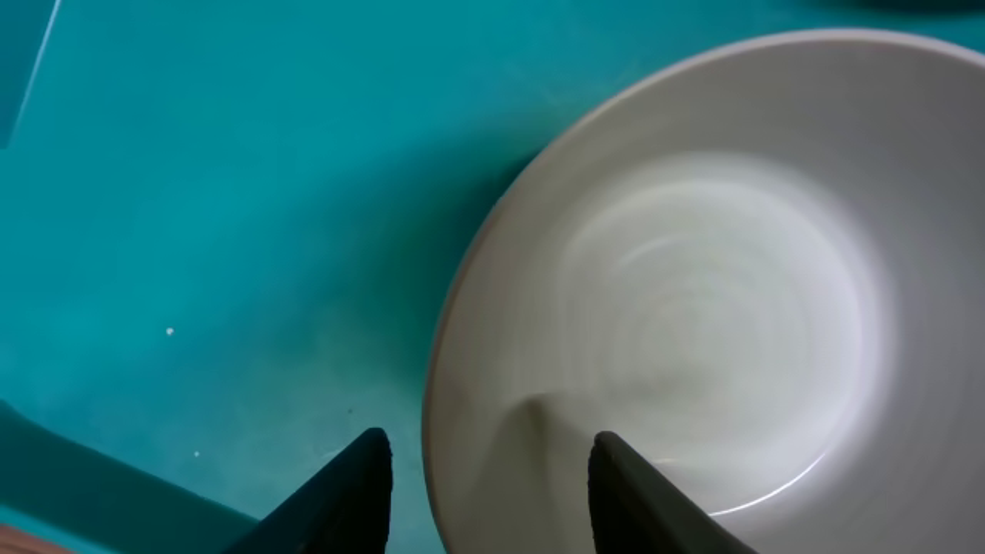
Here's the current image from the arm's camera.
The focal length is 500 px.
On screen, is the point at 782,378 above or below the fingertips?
The point at 782,378 appears above the fingertips in the frame.

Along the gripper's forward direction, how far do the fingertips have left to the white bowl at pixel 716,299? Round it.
3 cm or so.

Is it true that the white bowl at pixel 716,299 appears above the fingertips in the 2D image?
Yes.

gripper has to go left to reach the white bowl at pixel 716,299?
No.

